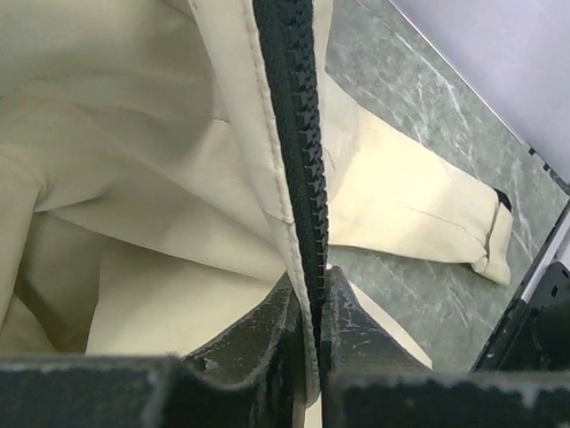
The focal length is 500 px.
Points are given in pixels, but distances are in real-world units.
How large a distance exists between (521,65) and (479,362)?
1.336 feet

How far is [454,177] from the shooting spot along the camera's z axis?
51.2 cm

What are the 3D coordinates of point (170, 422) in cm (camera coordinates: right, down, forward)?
(-0.8, 1.4, 3.5)

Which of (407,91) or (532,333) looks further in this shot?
(407,91)

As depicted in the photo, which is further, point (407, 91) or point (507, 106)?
point (507, 106)

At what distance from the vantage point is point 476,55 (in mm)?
661

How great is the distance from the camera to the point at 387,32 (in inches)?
24.09

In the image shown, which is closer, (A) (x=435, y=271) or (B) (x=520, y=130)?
(A) (x=435, y=271)

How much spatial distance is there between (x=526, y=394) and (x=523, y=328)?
0.492 meters

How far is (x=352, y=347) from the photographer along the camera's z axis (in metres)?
0.086

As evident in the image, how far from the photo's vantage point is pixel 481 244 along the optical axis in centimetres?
47.4

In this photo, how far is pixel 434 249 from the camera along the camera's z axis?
0.457 meters

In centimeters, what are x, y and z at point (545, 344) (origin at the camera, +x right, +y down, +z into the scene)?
(24.9, 12.5, 44.6)

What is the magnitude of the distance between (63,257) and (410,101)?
1.338 ft

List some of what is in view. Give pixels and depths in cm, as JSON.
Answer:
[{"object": "sleeve cuff", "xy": [491, 240], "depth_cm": 48.7}, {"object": "toothed tape", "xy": [288, 65], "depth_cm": 8.2}]

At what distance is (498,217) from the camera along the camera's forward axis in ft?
1.654

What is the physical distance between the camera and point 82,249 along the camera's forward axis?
32.5cm

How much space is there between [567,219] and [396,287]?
11.72 inches
